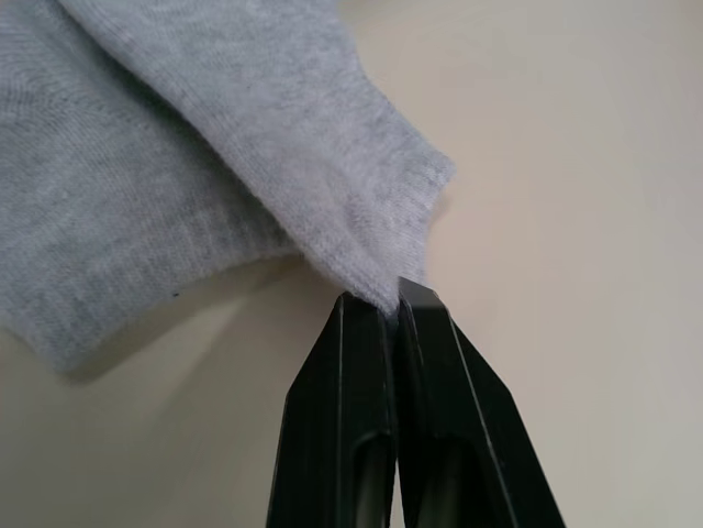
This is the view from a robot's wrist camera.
The camera is separated from pixel [24, 262] by nine centimetres.
From the lens, pixel [338, 79] is about thirteen centimetres away.
From where the picture was taken, pixel [120, 121] is about ten centimetres away.
From where the picture was taken, pixel [412, 207] is about twelve centimetres away.
Pixel [149, 219] lies at a distance from pixel [234, 299] of about three centimetres.
By my estimate, pixel [149, 219] is ten centimetres from the camera.
